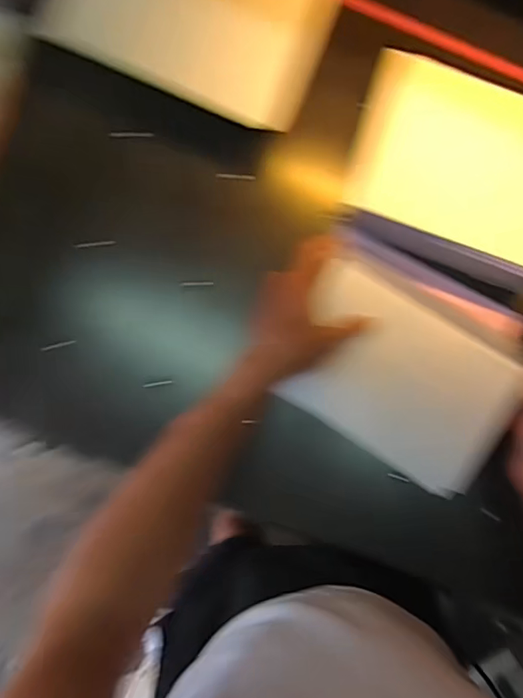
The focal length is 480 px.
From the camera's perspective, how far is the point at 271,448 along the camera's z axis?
644mm

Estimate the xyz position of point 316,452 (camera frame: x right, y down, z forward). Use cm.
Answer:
(7.9, 14.7, 64.5)

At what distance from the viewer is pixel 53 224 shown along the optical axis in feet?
1.992

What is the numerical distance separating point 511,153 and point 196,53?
0.311 m

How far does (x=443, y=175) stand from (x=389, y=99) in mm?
90

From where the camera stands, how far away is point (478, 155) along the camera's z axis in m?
0.499

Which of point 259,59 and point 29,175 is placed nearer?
point 259,59

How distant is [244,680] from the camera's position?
304 millimetres

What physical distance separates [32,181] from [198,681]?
0.538 metres

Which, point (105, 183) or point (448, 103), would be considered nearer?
point (448, 103)

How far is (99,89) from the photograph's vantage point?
0.599 m

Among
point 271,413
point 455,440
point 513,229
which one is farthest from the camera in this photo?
point 271,413

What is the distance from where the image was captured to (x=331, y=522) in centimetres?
62.2

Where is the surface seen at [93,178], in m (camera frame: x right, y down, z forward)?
(-0.193, -0.192, 0.624)

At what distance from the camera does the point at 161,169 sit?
65.2cm

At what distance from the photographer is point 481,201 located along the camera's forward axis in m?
0.511

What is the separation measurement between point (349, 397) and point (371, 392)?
0.022 metres

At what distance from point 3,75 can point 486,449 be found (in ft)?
2.007

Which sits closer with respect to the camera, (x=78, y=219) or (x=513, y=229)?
(x=513, y=229)

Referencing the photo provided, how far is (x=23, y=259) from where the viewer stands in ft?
1.926

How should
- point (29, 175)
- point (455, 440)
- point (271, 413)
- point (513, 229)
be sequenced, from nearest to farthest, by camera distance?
point (455, 440), point (513, 229), point (29, 175), point (271, 413)

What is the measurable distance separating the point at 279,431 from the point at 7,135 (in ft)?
1.460

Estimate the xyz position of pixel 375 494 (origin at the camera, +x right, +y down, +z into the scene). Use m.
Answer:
(0.157, 0.201, 0.615)
